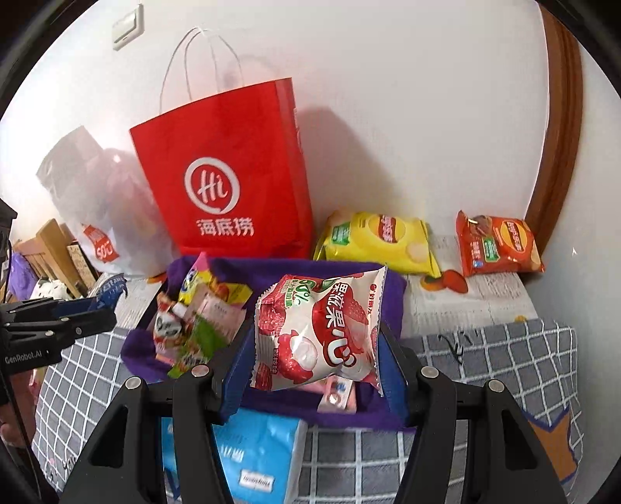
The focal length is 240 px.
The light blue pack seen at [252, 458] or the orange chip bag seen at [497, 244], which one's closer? The light blue pack
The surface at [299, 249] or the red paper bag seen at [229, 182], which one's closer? The red paper bag seen at [229, 182]
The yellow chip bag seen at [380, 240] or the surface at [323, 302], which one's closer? The surface at [323, 302]
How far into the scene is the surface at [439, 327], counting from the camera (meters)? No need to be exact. Approximately 0.27 meters
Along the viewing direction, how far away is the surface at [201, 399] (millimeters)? Approximately 61 millimeters
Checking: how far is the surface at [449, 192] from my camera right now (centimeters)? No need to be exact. Approximately 37 centimeters
